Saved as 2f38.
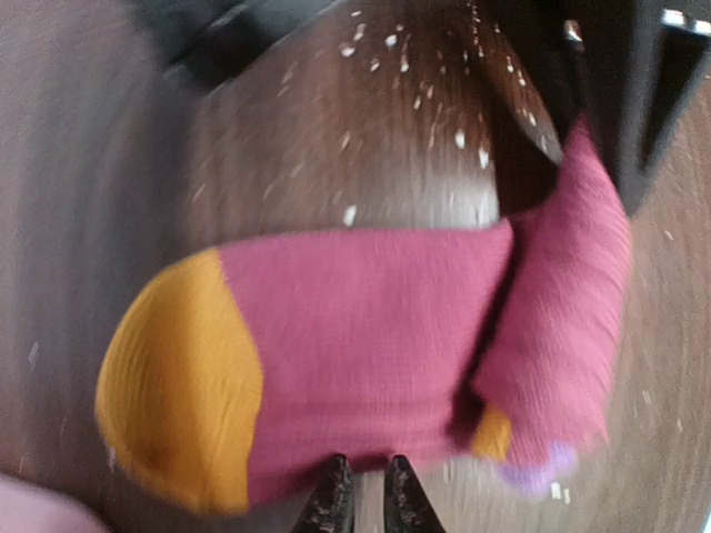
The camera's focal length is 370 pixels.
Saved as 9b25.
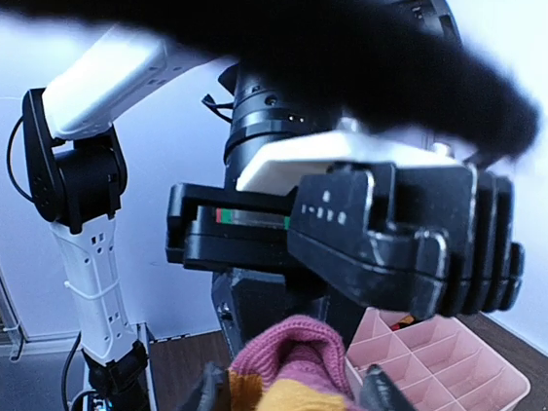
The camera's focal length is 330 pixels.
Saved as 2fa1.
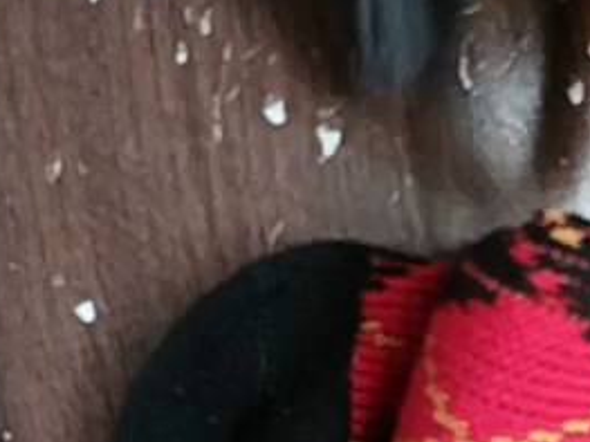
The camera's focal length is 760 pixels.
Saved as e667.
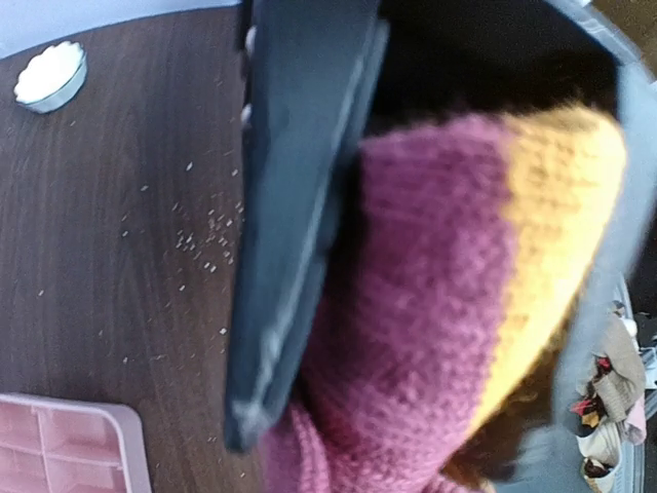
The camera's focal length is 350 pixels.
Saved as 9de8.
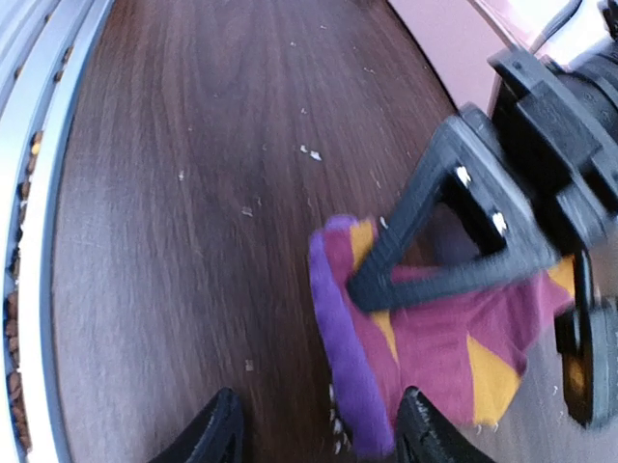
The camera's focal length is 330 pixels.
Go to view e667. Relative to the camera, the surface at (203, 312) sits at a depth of 38.8 cm.
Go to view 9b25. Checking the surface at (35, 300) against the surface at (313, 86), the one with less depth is the surface at (313, 86).
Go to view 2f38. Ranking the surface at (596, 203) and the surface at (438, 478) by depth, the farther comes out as the surface at (438, 478).
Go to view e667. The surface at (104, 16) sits 47.3 cm from the camera.
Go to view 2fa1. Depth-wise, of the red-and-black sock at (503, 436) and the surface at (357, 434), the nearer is the red-and-black sock at (503, 436).
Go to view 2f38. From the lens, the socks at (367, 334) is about 9.6 cm away.
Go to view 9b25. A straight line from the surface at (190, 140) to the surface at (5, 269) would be 45.6 cm long.
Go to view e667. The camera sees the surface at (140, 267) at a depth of 38.5 cm.
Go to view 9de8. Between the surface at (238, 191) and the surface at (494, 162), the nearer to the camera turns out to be the surface at (494, 162).
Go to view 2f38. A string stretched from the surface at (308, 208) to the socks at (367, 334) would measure 3.9 cm.
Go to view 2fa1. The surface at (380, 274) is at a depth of 10.3 cm.
